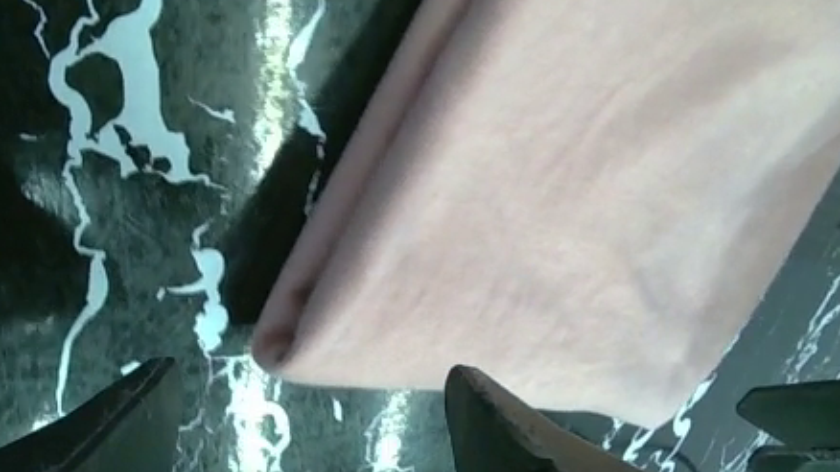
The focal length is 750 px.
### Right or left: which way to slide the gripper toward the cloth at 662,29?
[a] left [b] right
[b] right

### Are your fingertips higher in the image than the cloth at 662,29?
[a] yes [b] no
[b] no

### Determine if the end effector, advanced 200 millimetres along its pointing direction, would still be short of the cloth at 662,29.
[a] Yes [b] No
[b] No

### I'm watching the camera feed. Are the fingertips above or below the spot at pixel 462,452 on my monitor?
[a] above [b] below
[a] above

